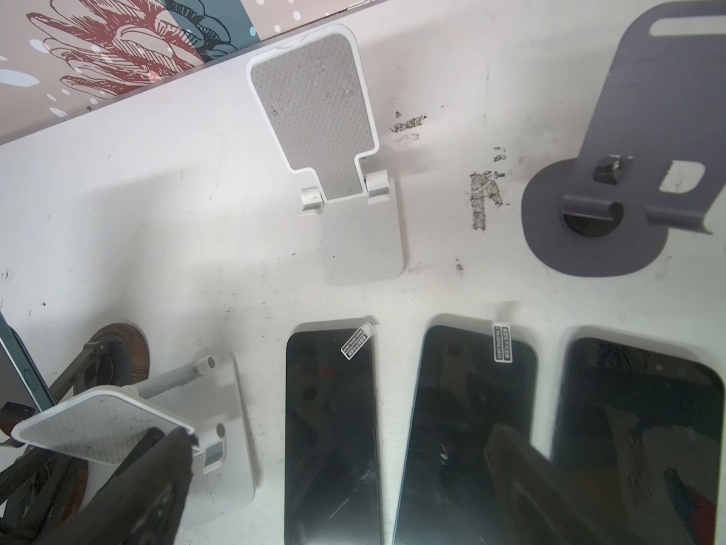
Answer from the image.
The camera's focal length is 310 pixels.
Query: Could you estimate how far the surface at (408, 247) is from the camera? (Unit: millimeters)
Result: It's about 248 millimeters away.
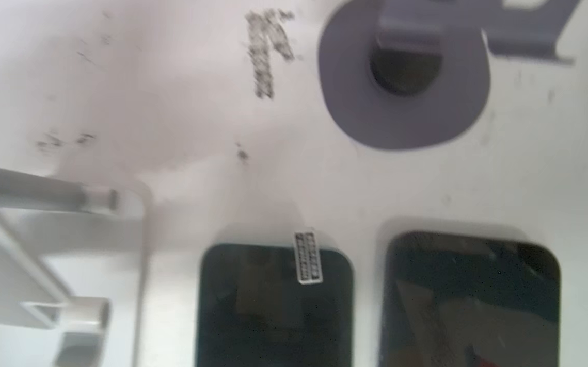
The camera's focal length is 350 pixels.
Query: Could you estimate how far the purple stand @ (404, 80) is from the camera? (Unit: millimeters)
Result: It's about 191 millimeters away.
